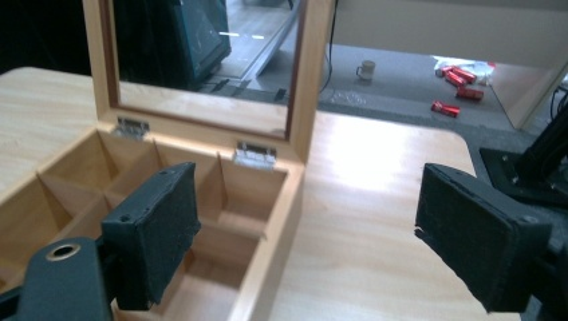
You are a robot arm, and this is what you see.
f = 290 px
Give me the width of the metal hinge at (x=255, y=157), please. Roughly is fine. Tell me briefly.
Probably around 2 cm.
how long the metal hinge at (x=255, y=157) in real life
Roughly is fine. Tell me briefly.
Best guess, 4 cm.
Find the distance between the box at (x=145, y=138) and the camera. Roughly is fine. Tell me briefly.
Estimated at 29 cm.
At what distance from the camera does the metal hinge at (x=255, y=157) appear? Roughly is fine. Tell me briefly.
About 27 cm.
